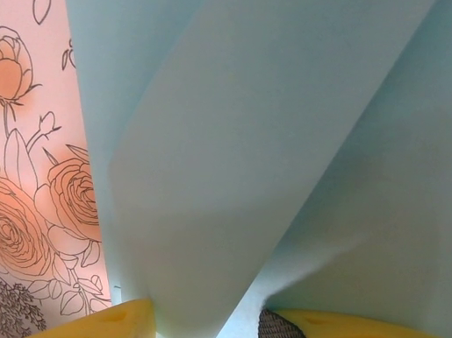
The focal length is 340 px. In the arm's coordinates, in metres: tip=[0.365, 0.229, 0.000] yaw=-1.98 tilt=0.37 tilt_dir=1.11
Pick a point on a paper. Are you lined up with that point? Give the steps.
Paper: at (268, 130)
Where the gripper would land: (221, 312)
Offset right in the picture ≈ 0.011 m
Offset up in the picture ≈ 0.053 m
Picture right, in the arm's axes = (cos(yaw), sin(yaw)) = (cos(-1.98), sin(-1.98)) = (-0.398, -0.917)
Picture up, in the arm's axes = (-sin(yaw), cos(yaw)) = (0.917, -0.398)
Move = offset right * picture right + offset up * picture up = 0.011 * (-0.398, -0.917) + 0.053 * (0.917, -0.398) = (0.044, -0.031) m
Target = tip + move = (0.365, 0.229) + (0.044, -0.031) = (0.409, 0.198) m
Distance to move = sqrt(0.044^2 + (-0.031)^2) = 0.054 m
Lined up (within 0.02 m)? 0.054 >= 0.02, so no
